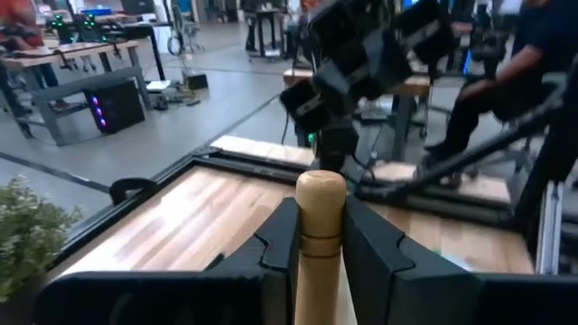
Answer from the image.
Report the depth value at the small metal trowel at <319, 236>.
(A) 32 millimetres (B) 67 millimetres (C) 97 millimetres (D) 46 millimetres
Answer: C
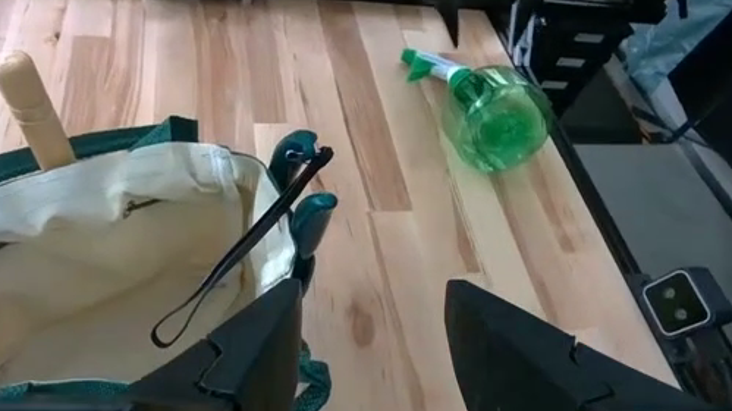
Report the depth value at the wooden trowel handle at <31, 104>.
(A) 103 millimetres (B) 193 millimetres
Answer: B
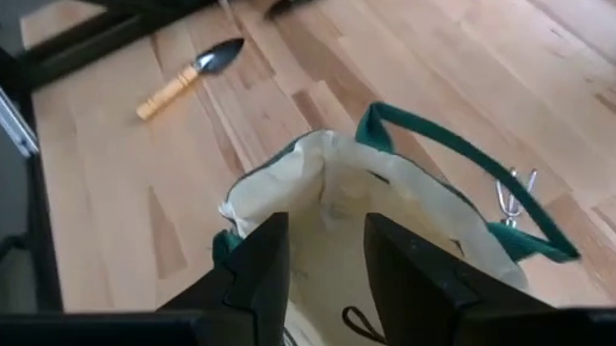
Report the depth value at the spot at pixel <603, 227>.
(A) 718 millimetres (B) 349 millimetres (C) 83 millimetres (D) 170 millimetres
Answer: B
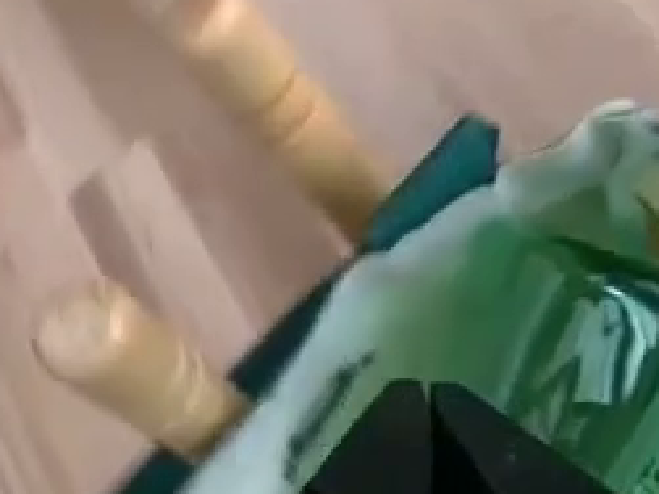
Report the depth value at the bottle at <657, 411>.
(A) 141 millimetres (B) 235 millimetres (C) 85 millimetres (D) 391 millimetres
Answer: A
